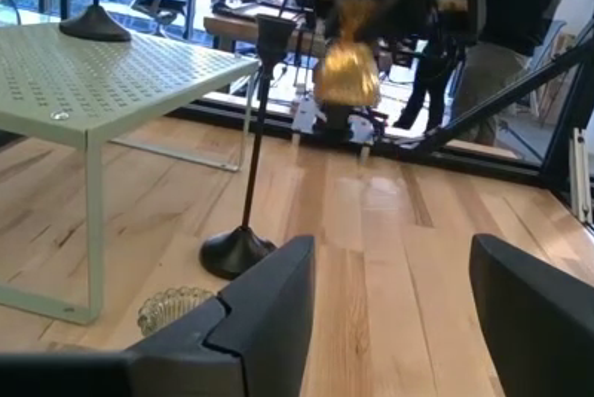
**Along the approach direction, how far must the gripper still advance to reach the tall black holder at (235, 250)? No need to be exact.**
About 28 centimetres.

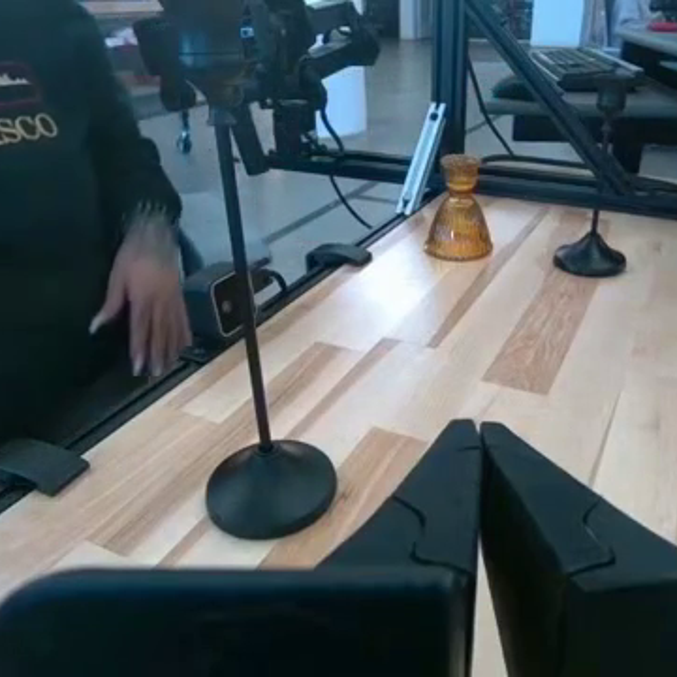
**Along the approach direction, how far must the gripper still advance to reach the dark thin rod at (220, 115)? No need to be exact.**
About 14 centimetres.

